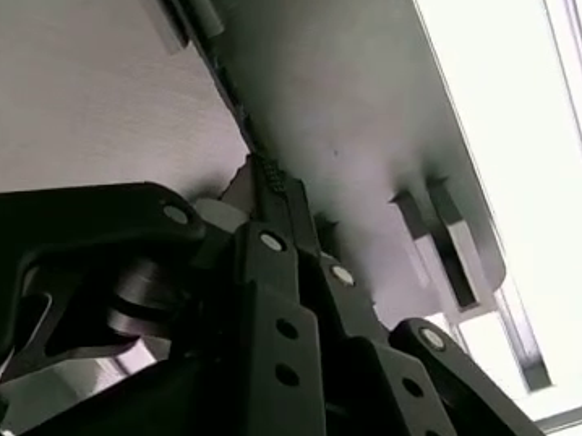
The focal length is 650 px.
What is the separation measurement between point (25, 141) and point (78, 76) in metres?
0.027

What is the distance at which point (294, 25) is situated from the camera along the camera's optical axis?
0.176 m

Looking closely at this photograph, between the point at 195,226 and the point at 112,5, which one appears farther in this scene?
the point at 112,5

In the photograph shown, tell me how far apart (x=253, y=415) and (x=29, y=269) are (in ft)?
0.129

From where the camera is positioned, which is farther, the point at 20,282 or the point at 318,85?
the point at 318,85

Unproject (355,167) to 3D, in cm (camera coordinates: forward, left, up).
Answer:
(19.8, -1.9, 1.5)

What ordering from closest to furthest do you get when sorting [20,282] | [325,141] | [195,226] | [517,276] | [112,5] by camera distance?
[20,282]
[195,226]
[112,5]
[325,141]
[517,276]

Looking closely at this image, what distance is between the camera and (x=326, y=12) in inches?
6.89

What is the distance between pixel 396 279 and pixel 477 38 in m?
0.080

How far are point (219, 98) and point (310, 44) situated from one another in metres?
0.029

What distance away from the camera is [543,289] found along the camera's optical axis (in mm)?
231

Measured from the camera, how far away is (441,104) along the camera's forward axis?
0.625 feet

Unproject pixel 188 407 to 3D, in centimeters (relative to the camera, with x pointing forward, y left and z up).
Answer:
(8.1, 1.3, -2.4)

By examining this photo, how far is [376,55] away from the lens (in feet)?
0.598

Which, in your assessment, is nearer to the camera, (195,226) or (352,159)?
(195,226)

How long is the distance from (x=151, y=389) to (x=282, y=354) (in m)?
0.019

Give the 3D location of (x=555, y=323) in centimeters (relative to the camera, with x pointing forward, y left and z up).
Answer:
(23.9, -9.4, -3.8)

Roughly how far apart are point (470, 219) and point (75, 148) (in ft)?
0.410

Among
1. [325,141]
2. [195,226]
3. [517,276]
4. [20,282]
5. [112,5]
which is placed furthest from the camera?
[517,276]

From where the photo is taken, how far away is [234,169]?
19.6 cm

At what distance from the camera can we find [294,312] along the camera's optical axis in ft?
0.333

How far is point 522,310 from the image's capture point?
0.778 ft

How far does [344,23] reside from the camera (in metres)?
0.177
